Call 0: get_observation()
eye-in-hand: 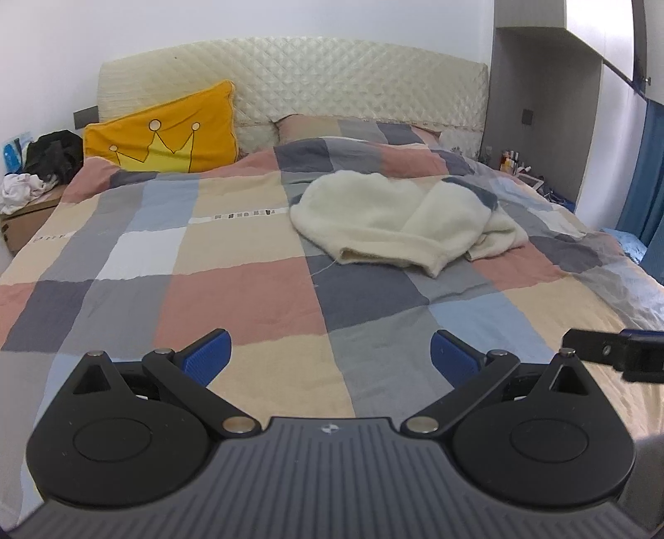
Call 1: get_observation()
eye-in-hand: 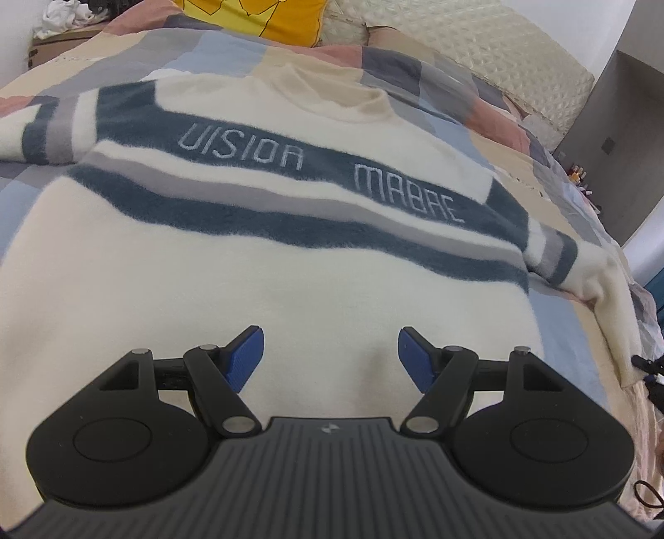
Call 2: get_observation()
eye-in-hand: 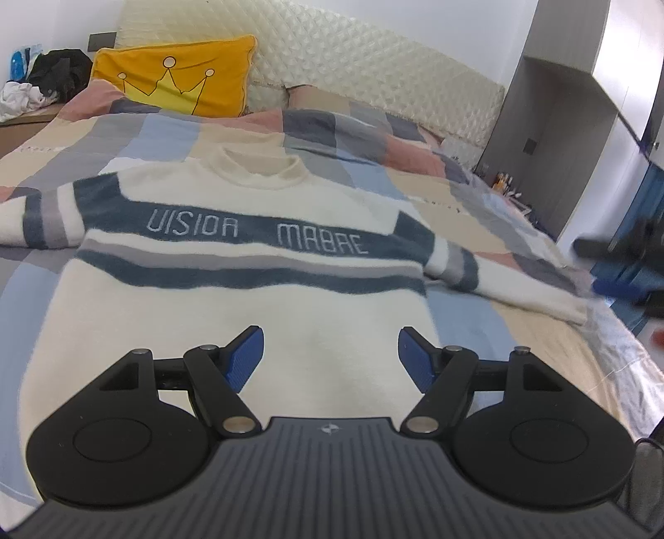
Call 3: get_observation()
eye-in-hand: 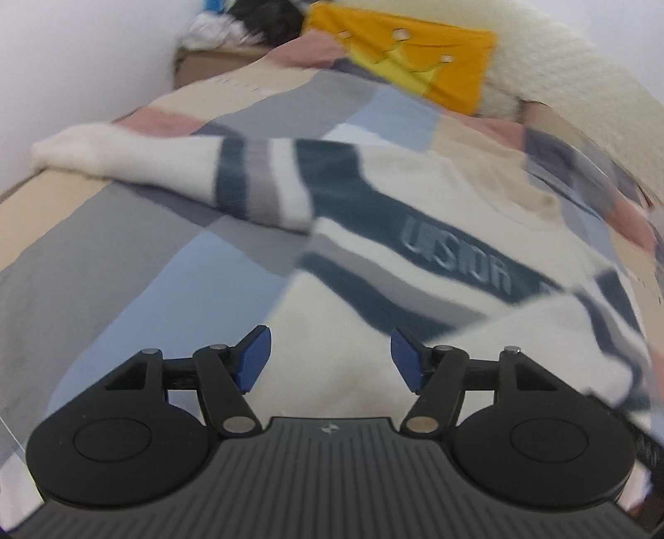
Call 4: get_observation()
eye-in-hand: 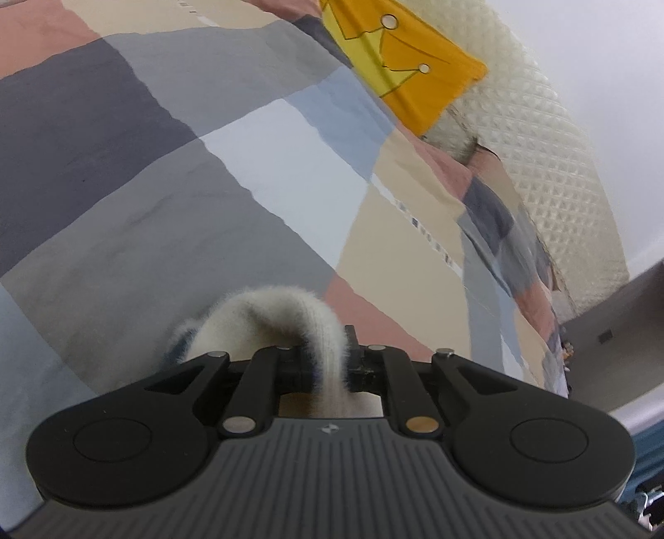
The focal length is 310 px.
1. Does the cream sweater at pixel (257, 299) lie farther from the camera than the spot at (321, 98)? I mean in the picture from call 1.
nope
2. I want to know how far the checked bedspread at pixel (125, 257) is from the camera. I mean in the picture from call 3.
0.258 m
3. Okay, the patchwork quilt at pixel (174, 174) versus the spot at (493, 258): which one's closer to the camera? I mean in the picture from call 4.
the patchwork quilt at pixel (174, 174)
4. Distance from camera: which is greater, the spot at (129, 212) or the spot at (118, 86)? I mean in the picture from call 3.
the spot at (118, 86)
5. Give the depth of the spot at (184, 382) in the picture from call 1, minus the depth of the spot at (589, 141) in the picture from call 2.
-1.185 m
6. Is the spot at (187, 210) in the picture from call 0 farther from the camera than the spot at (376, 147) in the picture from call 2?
nope
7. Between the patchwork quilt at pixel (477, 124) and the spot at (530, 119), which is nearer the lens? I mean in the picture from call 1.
the patchwork quilt at pixel (477, 124)
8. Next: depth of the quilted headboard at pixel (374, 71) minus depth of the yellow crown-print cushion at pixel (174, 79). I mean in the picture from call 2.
0.309 m
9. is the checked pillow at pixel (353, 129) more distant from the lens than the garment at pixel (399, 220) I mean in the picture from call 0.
yep
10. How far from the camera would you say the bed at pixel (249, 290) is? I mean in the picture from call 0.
0.456 m
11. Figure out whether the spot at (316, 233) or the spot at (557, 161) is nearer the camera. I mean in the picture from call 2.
the spot at (316, 233)
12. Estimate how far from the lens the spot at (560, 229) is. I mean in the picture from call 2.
1.517 m
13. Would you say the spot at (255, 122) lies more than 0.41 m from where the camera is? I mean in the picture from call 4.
nope
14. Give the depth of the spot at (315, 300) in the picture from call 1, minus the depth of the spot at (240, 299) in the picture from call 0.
-0.230 m
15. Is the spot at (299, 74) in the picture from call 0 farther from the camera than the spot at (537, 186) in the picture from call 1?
yep
